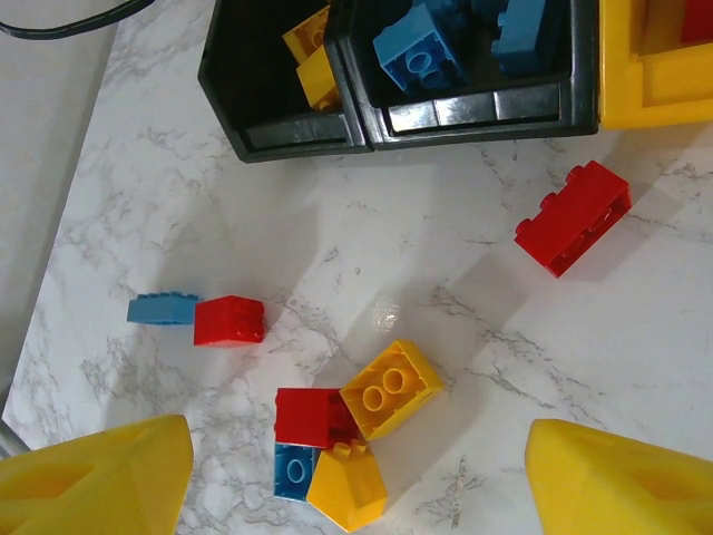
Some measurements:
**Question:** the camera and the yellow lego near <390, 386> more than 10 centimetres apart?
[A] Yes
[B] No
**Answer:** A

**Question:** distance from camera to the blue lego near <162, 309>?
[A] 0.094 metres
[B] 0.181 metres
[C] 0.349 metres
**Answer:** C

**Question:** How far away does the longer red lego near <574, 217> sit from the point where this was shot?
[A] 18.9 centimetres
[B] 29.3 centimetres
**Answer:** A

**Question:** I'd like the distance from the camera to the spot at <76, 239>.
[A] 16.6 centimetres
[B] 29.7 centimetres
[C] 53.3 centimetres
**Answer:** C

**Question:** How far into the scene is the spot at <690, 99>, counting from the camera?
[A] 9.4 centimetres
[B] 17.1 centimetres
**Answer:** B

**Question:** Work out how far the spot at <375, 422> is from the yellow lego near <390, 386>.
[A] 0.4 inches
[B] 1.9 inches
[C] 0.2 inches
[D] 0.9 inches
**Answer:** D

